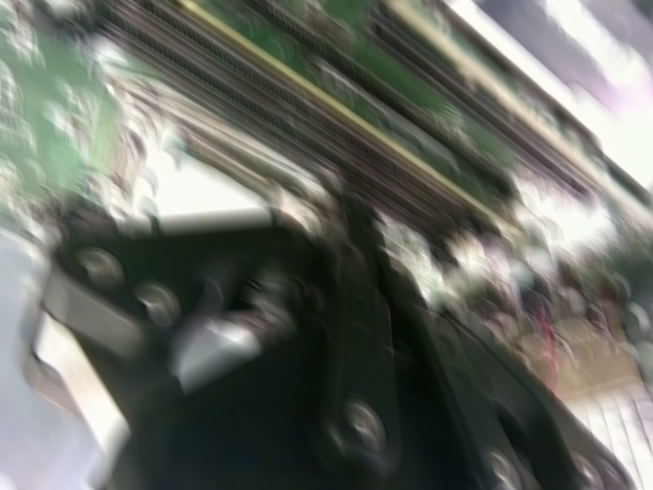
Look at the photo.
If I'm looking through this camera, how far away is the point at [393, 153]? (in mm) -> around 134 millimetres
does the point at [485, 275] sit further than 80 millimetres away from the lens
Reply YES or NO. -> YES
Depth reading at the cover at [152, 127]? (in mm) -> around 141 millimetres
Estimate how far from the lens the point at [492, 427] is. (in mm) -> around 72 millimetres
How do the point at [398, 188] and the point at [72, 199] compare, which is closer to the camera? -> the point at [398, 188]
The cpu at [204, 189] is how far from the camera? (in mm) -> around 155 millimetres
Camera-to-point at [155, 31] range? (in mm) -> around 120 millimetres
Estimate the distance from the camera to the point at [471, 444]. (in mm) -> around 66 millimetres
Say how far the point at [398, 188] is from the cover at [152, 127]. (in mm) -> around 89 millimetres
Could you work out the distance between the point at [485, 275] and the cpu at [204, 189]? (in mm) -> around 120 millimetres
